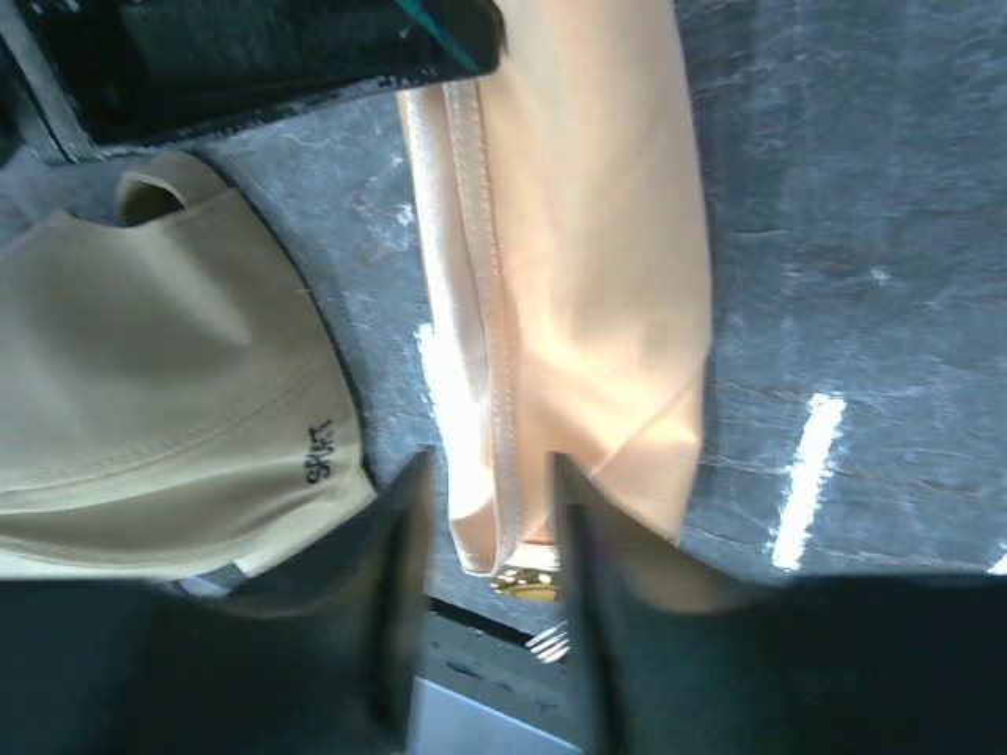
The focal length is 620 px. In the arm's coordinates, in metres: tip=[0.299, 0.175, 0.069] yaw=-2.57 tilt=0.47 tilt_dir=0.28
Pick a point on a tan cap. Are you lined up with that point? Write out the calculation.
Tan cap: at (159, 395)
Where the gripper would land: (533, 399)
Gap right in the image ≈ -0.121 m
Gap up in the image ≈ -0.023 m
Image right, in the arm's axes = (cos(yaw), sin(yaw)) = (cos(-2.57), sin(-2.57)) = (-0.841, -0.541)
Image up, in the arm's axes = (-sin(yaw), cos(yaw)) = (0.541, -0.841)
Move = gap right × image right + gap up × image up = -0.121 × (-0.841, -0.541) + (-0.023) × (0.541, -0.841) = (0.089, 0.085) m
Goal = tip + move = (0.299, 0.175) + (0.089, 0.085) = (0.388, 0.260) m
Distance to move = √(0.089² + 0.085²) = 0.123 m
Lined up (within 0.02 m)? 0.123 ≥ 0.02, so no
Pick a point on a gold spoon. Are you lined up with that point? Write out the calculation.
Gold spoon: at (523, 584)
Where the gripper would land: (533, 399)
Gap right in the image ≈ -0.009 m
Gap up in the image ≈ -0.134 m
Image right, in the arm's axes = (cos(yaw), sin(yaw)) = (cos(-2.57), sin(-2.57)) = (-0.841, -0.541)
Image up, in the arm's axes = (-sin(yaw), cos(yaw)) = (0.541, -0.841)
Move = gap right × image right + gap up × image up = -0.009 × (-0.841, -0.541) + (-0.134) × (0.541, -0.841) = (-0.065, 0.118) m
Goal = tip + move = (0.299, 0.175) + (-0.065, 0.118) = (0.234, 0.293) m
Distance to move = √((-0.065)² + 0.118²) = 0.135 m
Lined up (within 0.02 m)? 0.135 ≥ 0.02, so no
